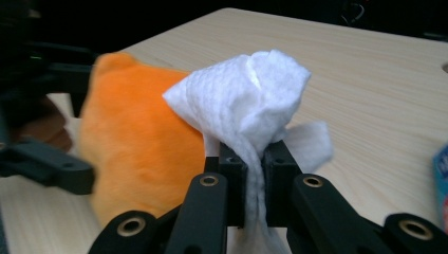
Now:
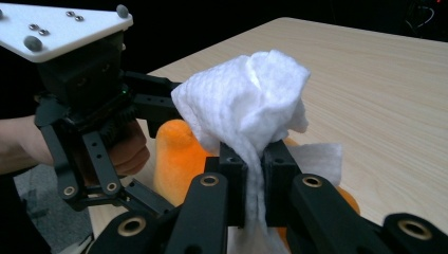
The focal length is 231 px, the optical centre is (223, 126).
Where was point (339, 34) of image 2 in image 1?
[278, 23]
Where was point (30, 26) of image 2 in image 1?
out of view
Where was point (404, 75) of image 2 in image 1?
[332, 59]
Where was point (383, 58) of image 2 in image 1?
[315, 44]
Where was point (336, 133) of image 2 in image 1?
hidden
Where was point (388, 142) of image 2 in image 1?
[317, 119]
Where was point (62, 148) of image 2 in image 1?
out of view
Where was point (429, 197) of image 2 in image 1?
[348, 164]
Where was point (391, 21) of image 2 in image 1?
[330, 16]
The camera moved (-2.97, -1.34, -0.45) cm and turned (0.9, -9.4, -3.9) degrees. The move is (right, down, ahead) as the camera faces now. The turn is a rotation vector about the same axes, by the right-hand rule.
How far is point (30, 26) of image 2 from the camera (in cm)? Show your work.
Match in image 1: out of view, so can't triangulate
Depth by eye ≈ 12.4 cm
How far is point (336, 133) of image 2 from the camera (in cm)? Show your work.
Match in image 1: hidden, so can't triangulate
Depth by eye ≈ 28.0 cm
